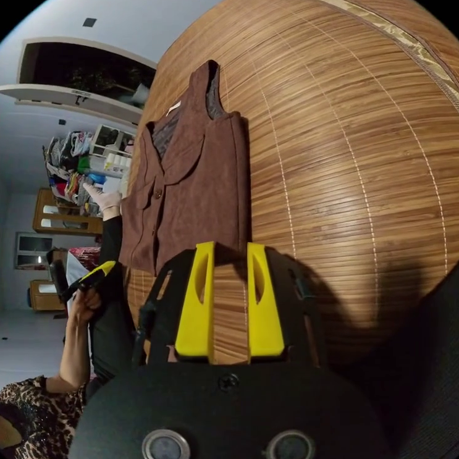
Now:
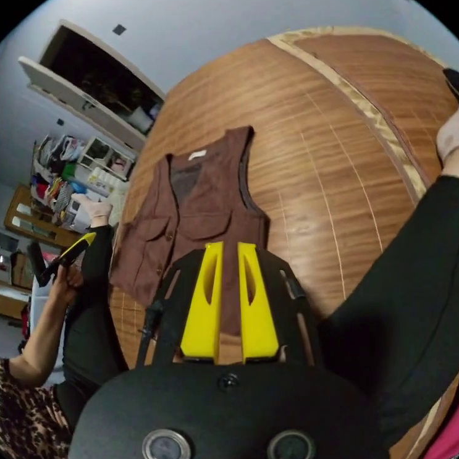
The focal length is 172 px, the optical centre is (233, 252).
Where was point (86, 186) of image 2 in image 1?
[104, 174]
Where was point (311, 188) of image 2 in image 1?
[333, 149]
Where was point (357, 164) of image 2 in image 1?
[406, 109]
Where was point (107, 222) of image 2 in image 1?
[118, 212]
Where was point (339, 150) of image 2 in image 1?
[372, 86]
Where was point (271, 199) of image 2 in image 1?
[272, 173]
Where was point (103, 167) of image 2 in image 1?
[116, 152]
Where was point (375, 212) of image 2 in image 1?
[442, 198]
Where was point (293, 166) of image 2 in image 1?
[303, 116]
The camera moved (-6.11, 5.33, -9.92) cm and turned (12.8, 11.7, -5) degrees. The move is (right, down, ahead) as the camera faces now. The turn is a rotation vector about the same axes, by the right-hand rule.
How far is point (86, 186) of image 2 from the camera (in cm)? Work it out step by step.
Same point in image 1: (104, 174)
Lens distortion: too large to triangulate
Estimated depth ~ 208.4 cm
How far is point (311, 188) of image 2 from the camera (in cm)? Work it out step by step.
Same point in image 1: (333, 149)
Lens distortion: too large to triangulate
Estimated depth ~ 27.9 cm
